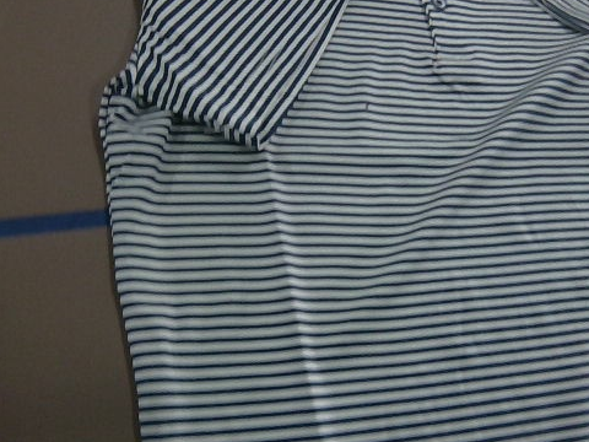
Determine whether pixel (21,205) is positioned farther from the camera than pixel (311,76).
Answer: No.
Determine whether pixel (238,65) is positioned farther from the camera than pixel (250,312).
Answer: Yes.
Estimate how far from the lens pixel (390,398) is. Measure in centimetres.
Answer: 29.0 cm.
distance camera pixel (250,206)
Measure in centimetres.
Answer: 30.6 cm.
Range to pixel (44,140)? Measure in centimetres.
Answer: 29.3 cm.
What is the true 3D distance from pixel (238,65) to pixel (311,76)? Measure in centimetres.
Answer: 4.5 cm.
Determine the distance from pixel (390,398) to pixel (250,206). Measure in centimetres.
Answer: 12.3 cm.
